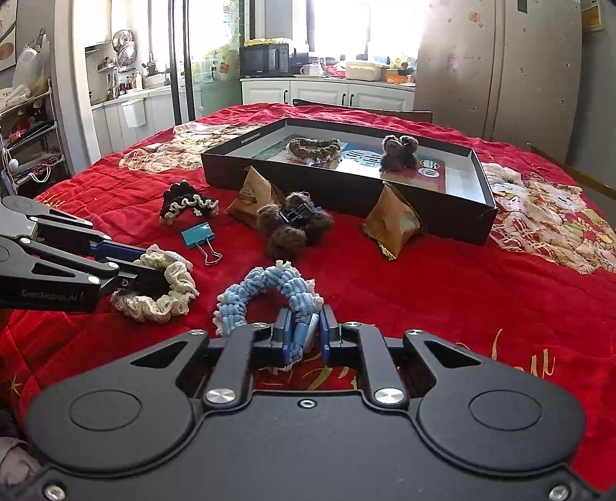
> Would turning the camera to the right make the shallow black box at (462, 212) drift toward the edge of the frame? Answer in JSON.
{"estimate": "no"}
> If the camera can't move and both are equally far away, which of the microwave at (268, 59) or the brown fuzzy hair clip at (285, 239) would need a more telephoto setting to fill the picture? Answer in JSON.
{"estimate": "the brown fuzzy hair clip"}
> Gust hitting the shallow black box at (462, 212) on its centre-facing side: would it move right or left in the photo? Answer in JSON.
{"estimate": "right"}
> With the microwave at (268, 59) in the right hand and the brown fuzzy hair clip in the left, each pinched across its width, which hand has the smaller gap between its fingers, left arm or right arm? Answer in JSON.
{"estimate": "left arm"}
